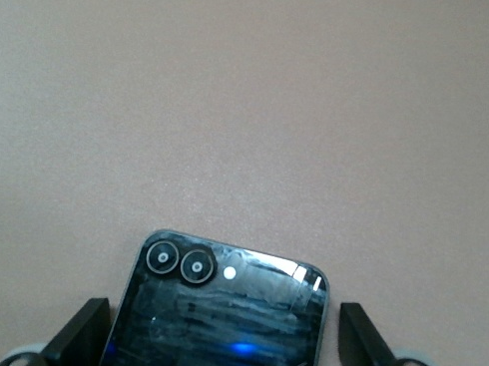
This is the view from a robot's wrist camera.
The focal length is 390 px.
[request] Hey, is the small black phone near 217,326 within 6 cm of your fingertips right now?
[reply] Yes
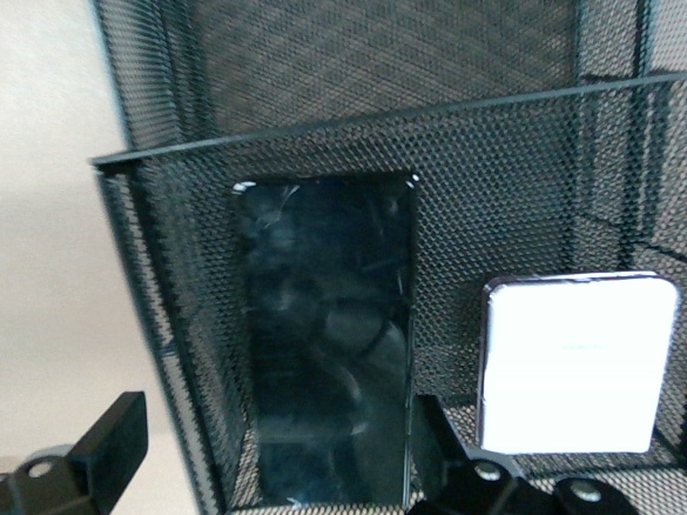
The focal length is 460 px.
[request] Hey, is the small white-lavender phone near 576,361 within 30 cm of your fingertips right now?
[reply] Yes
